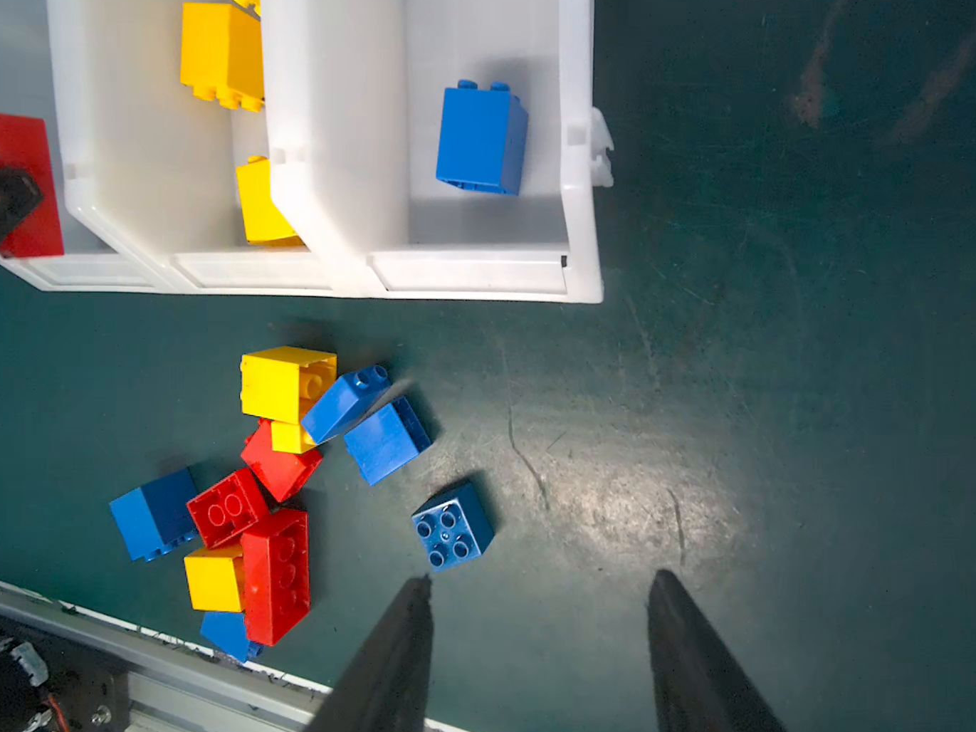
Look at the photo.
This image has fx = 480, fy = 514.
After rotating the frame by 180°, which direction from the small blue plastic brick at column 481, row 152, right or left, would you look to find the yellow lego at column 221, row 33?
Answer: Right.
Suppose a gust pushed the small blue plastic brick at column 481, row 152 leftward in the camera's view. Would that bring it nearer to the yellow lego at column 221, row 33 side to side?
Answer: Yes.
